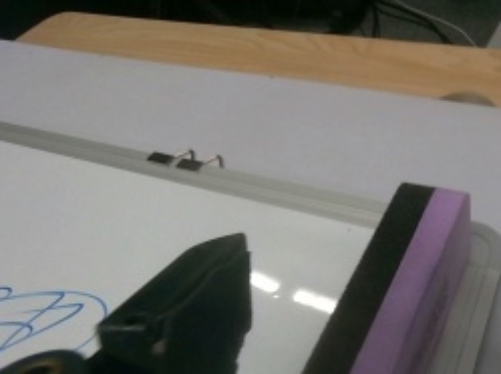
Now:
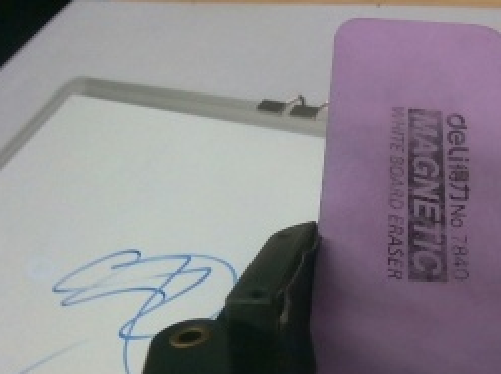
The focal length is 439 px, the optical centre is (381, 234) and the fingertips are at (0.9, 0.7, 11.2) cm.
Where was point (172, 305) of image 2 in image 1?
[37, 339]
